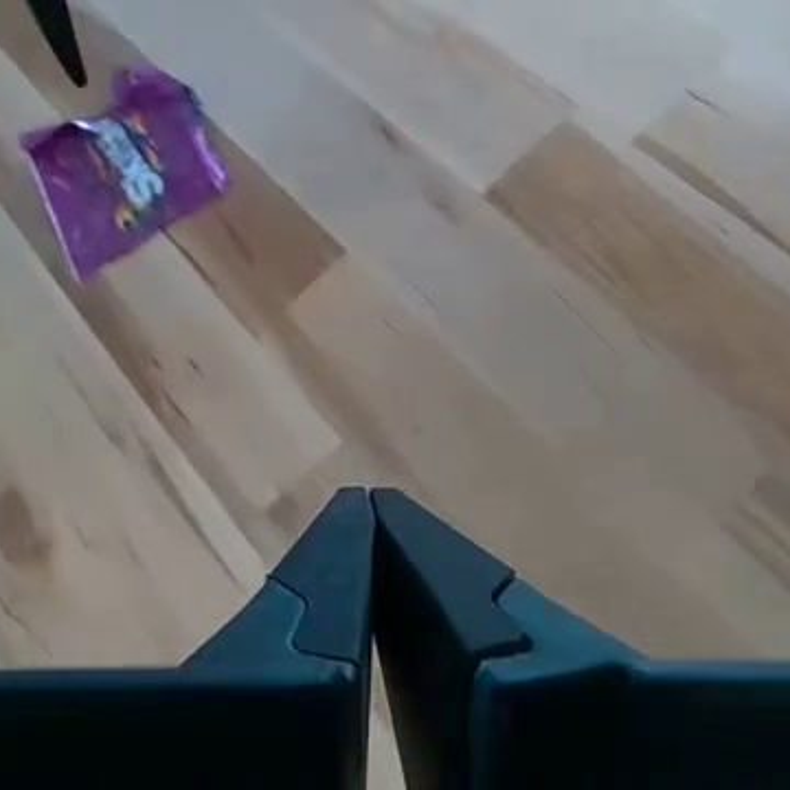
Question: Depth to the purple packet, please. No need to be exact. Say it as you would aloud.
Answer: Eleven inches.

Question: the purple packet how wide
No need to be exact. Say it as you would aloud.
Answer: Three inches.

